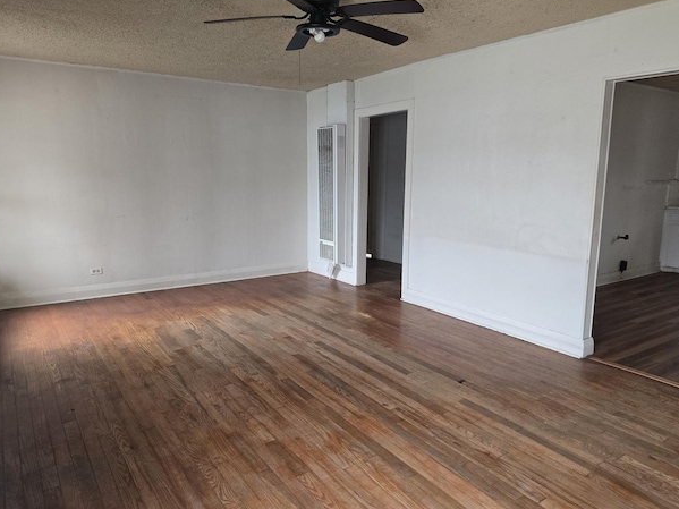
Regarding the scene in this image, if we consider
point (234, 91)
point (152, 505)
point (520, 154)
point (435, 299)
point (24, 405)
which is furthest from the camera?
point (234, 91)

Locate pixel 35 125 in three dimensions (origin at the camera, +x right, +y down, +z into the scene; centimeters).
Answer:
(-324, -138, 484)

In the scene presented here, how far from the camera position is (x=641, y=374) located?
11.1ft

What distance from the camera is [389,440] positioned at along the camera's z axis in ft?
8.24

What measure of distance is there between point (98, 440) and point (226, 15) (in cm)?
296

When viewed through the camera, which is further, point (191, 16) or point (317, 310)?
point (317, 310)

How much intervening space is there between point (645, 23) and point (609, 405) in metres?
2.59

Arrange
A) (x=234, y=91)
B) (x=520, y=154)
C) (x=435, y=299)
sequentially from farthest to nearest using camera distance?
(x=234, y=91)
(x=435, y=299)
(x=520, y=154)

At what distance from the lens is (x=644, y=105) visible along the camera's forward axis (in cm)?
609

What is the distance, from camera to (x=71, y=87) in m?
4.98

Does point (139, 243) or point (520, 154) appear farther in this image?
point (139, 243)

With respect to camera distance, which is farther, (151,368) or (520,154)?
(520,154)

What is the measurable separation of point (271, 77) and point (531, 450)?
489 centimetres

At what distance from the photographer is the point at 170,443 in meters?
2.46

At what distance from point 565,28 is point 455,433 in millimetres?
3156

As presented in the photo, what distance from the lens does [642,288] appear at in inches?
233

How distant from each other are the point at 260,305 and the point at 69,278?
87.7 inches

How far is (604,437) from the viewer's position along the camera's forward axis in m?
2.57

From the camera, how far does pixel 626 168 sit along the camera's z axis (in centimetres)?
611

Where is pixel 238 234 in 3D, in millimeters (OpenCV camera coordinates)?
(-1396, -281, 6306)

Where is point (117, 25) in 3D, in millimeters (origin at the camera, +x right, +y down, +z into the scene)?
(-1769, -1822, 3621)

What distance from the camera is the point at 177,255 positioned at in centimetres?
587

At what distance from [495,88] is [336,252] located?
296 cm
